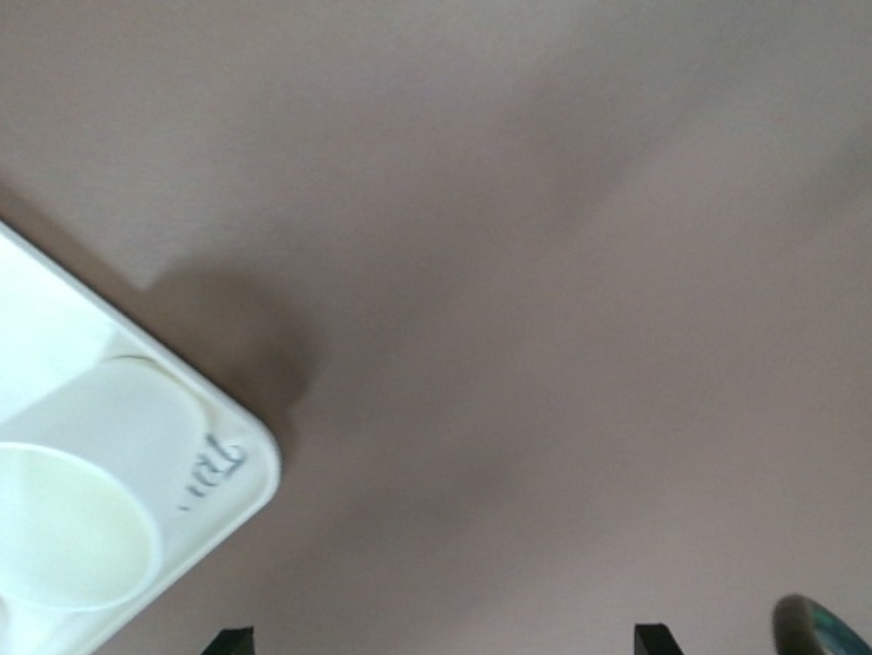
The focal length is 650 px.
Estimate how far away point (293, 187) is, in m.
0.248
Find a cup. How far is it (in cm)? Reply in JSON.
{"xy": [39, 531], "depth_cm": 24.0}
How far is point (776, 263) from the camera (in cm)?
26.7
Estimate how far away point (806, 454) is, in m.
0.317
